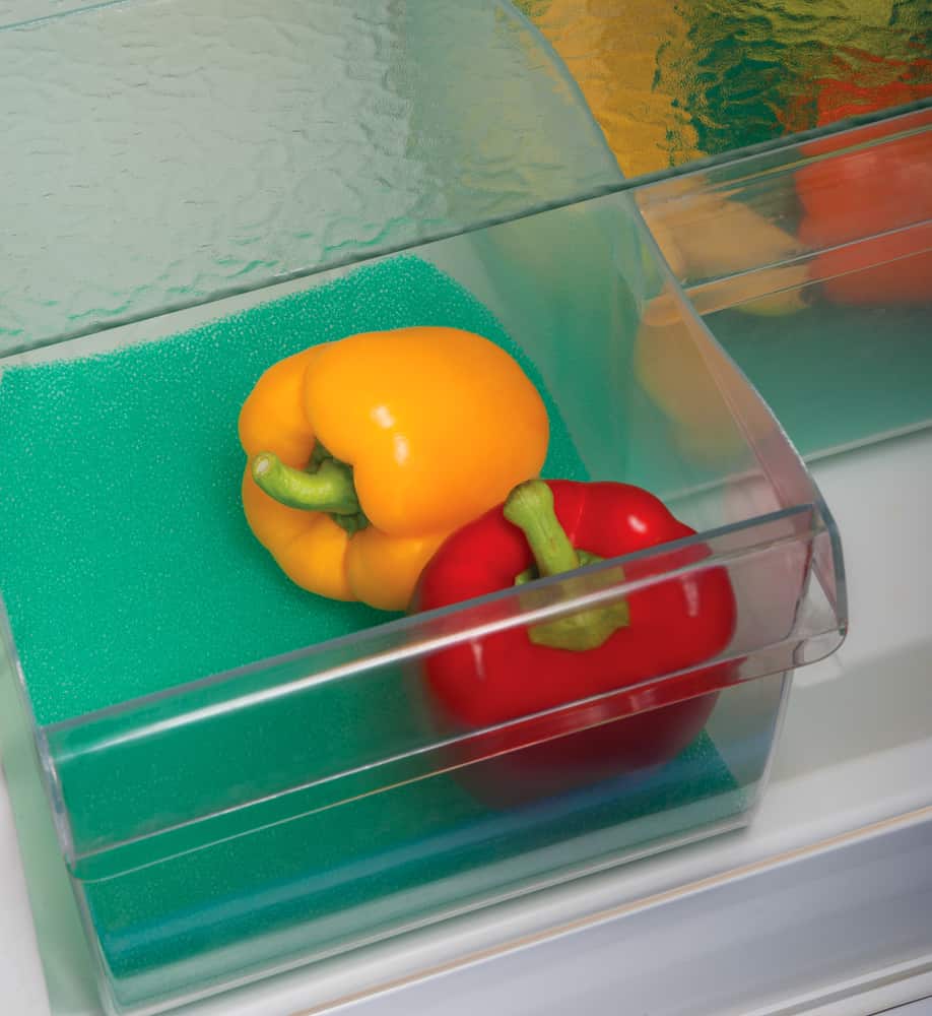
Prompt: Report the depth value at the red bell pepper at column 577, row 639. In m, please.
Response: About 0.53 m

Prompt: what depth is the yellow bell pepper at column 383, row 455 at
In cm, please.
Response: About 59 cm

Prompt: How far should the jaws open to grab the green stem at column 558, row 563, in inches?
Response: About 1 in

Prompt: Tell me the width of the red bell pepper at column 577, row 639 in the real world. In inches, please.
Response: About 3 in

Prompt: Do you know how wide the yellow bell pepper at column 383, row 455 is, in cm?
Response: About 9 cm

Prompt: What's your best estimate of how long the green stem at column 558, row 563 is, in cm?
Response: About 5 cm

